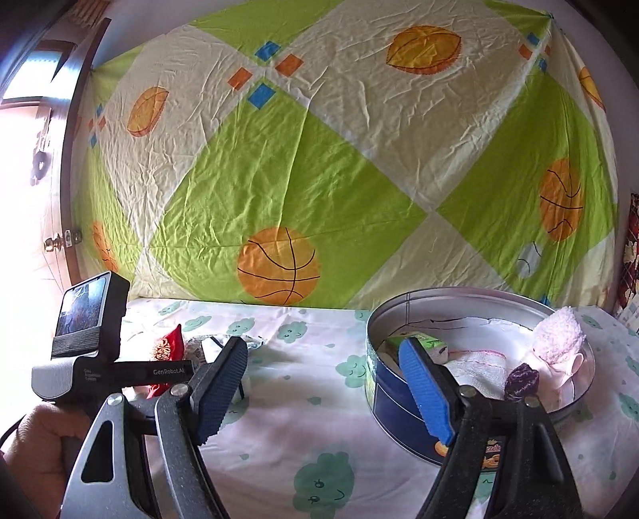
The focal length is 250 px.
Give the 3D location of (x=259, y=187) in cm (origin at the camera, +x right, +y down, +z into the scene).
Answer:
(-9.9, -13.7, 36.1)

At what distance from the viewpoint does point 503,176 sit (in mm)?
306

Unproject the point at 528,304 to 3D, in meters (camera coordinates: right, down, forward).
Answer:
(0.297, 0.042, 0.258)

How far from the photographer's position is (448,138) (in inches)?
11.62

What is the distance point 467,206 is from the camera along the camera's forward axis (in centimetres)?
33.5

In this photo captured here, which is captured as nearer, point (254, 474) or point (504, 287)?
point (254, 474)

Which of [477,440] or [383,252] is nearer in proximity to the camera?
[477,440]

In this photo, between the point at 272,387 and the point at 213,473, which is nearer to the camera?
the point at 213,473

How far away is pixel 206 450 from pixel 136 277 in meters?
0.528

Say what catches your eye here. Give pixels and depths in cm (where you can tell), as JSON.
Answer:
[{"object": "pink fluffy cloth", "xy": [559, 335]}, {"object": "white towel", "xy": [475, 363], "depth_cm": 20.9}]

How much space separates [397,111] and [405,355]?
1.126 feet

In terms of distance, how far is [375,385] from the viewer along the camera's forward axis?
0.641ft

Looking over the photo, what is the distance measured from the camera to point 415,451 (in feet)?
0.487

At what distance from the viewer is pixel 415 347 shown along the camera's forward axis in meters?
0.101

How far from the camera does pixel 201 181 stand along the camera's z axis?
373 mm

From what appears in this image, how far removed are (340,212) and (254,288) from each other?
0.679 feet

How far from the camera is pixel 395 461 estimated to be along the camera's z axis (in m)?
0.148

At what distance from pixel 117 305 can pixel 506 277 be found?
54.5cm
